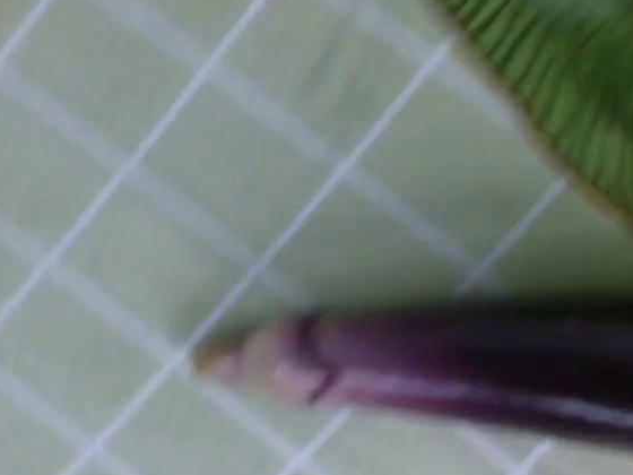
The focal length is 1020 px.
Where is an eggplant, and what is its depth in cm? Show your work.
Pixel: (560, 381)
Endpoints: (515, 427), (534, 298)
Size in the image = √((534 - 515)² + (427 - 298)²) = 130 px
Physical size ≈ 3.4 cm
Depth = focal length · physical size / size in the image = 1020 · 3.4 / 130 = 26.7 cm
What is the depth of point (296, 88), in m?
0.295
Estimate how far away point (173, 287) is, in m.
0.305
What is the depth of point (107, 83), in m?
0.301
